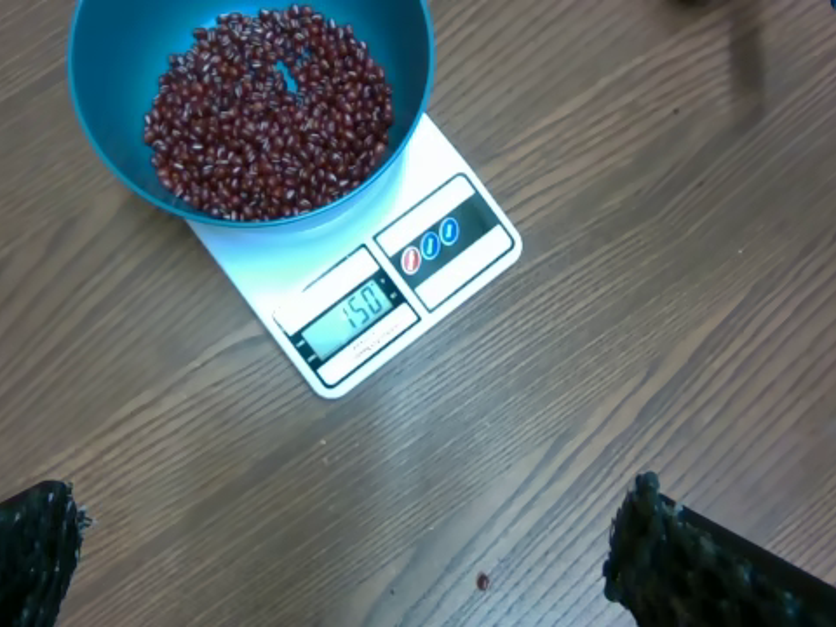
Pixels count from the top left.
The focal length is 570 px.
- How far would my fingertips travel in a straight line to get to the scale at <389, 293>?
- Estimated at 24.1 centimetres.
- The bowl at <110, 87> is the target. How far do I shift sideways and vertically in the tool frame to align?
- The gripper should go 12.3 centimetres to the left and 5.0 centimetres up.
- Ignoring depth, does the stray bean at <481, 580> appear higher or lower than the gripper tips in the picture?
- The stray bean at <481, 580> is lower in the picture.
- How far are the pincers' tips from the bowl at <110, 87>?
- Estimated at 26.8 centimetres.
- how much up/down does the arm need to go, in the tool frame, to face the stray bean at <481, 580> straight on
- 21.1 centimetres down relative to the gripper axis.
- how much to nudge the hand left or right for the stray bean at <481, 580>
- That's 7.3 centimetres to the right.
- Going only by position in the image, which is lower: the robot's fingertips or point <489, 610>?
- In the image, point <489, 610> appears lower than the robot's fingertips.
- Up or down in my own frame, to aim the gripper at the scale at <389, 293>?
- The gripper should go down.
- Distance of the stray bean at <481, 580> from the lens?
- 32.8 centimetres or so.
